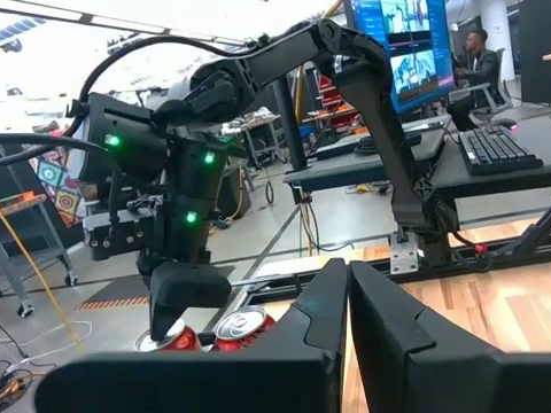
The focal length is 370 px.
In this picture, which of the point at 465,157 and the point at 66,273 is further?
the point at 66,273

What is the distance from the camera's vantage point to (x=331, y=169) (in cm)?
108.3

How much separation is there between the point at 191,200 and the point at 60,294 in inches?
163.26

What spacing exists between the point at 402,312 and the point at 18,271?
15.281 ft

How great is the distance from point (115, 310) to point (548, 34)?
16.463 feet

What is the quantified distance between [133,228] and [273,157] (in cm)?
569.2

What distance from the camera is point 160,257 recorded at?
356 millimetres

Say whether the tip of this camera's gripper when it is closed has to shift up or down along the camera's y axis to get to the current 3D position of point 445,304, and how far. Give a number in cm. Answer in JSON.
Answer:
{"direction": "down", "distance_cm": 13.3}

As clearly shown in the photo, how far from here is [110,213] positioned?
33.2cm

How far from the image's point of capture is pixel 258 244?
350.1 centimetres

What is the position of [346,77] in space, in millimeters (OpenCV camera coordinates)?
(98, -178, 505)

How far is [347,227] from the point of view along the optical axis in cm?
321.6

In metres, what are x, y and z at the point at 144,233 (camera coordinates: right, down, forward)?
(-0.117, 0.024, 0.348)

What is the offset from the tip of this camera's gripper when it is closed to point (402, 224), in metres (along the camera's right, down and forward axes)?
(0.196, 0.010, 0.511)

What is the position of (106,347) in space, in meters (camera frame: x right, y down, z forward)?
(-1.124, 0.941, 2.586)

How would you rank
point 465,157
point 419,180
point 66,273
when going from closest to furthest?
point 419,180 → point 465,157 → point 66,273

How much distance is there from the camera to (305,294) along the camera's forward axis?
3.13 inches

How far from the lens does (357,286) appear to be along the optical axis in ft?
0.28

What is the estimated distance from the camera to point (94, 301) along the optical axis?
3417 mm

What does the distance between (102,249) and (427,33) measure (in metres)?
1.19

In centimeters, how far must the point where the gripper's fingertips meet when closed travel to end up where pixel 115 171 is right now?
26.3

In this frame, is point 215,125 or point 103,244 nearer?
point 103,244

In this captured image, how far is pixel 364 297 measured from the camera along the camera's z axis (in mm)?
80

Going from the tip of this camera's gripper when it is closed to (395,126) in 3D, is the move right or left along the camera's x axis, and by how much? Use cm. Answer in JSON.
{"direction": "right", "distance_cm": 15.6}

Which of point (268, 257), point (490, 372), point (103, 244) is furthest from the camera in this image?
point (268, 257)

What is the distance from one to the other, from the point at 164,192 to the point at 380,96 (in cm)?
32.2

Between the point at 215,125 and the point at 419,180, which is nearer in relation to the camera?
the point at 215,125
